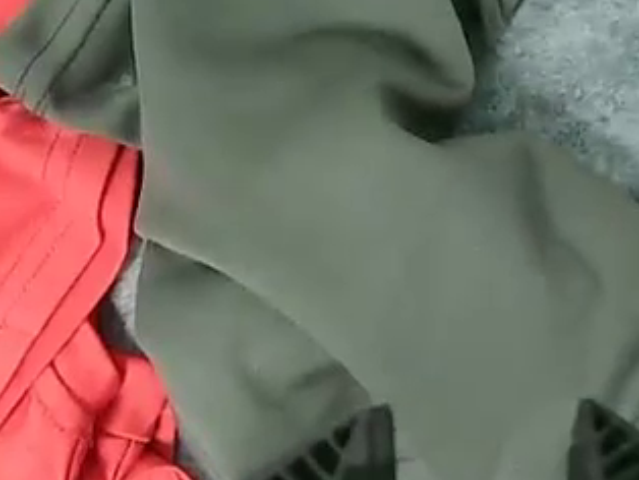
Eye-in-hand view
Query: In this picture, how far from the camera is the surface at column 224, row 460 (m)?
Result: Around 0.23 m
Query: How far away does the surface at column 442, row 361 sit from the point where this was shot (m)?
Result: Around 0.22 m
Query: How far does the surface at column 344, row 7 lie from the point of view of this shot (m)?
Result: Around 0.24 m
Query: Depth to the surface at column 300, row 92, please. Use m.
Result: Around 0.22 m
